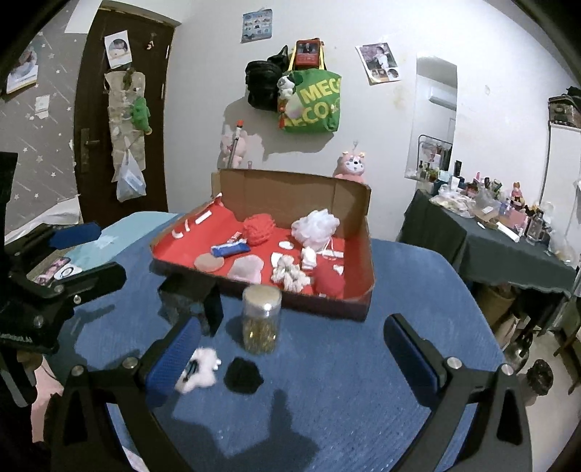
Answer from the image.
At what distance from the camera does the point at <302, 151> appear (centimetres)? About 124.5 centimetres from the camera.
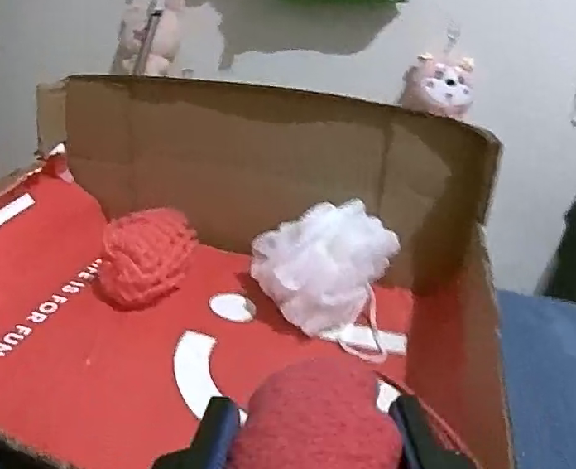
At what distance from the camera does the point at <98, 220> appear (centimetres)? About 42.9 centimetres from the camera.
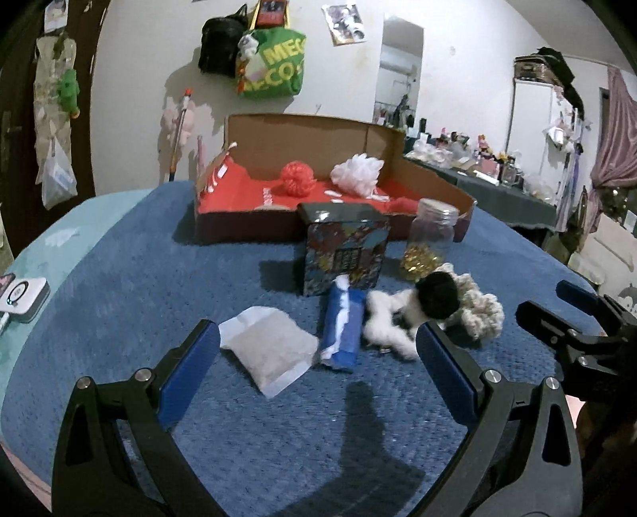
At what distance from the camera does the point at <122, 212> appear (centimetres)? About 32.0 centimetres from the camera.
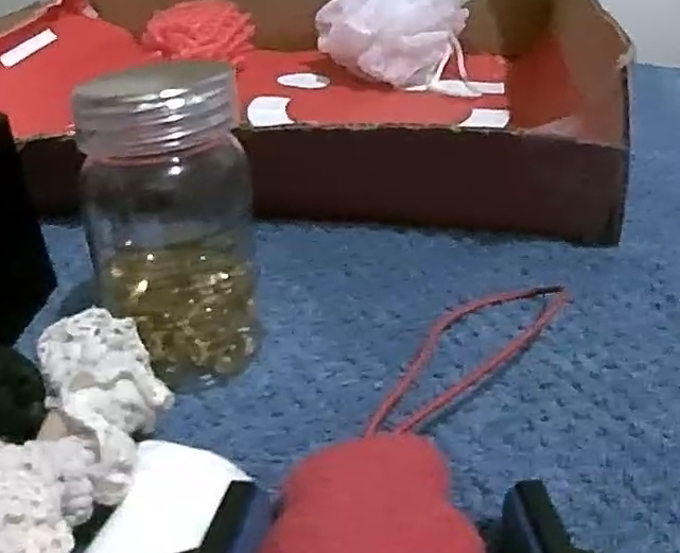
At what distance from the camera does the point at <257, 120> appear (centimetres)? About 31.8 centimetres from the camera.
